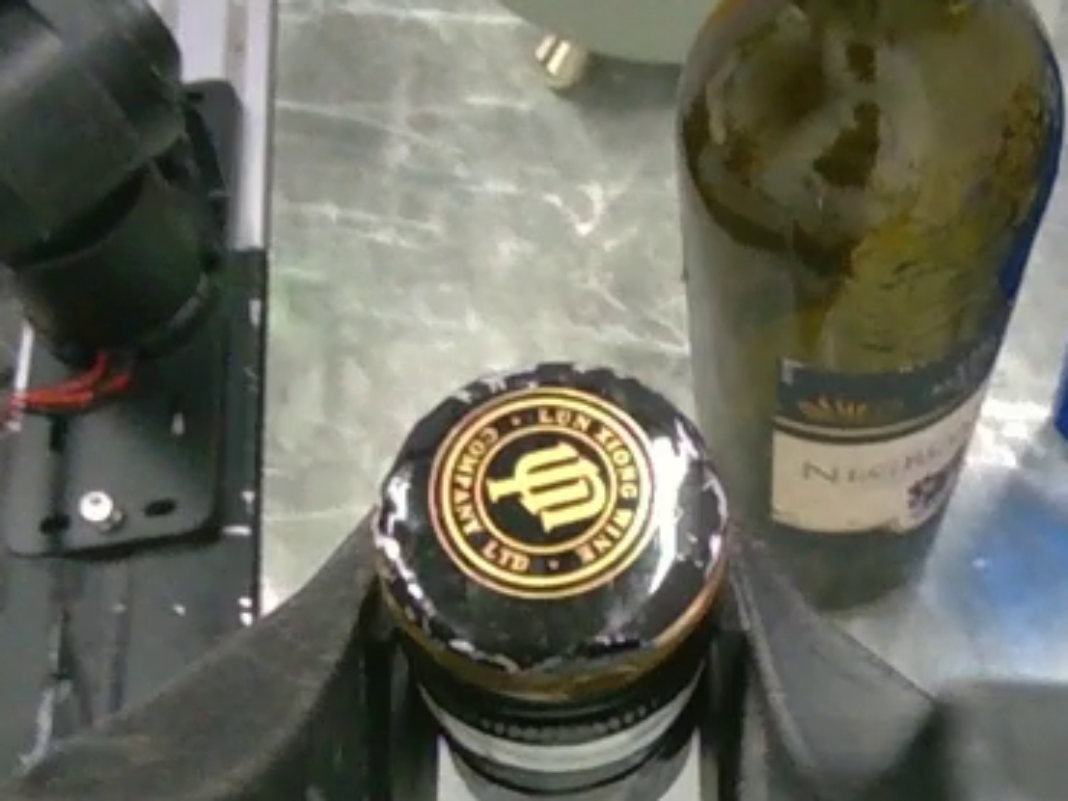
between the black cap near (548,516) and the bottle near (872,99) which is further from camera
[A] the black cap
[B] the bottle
[B] the bottle
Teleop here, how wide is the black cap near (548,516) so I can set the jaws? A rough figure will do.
0.03 m
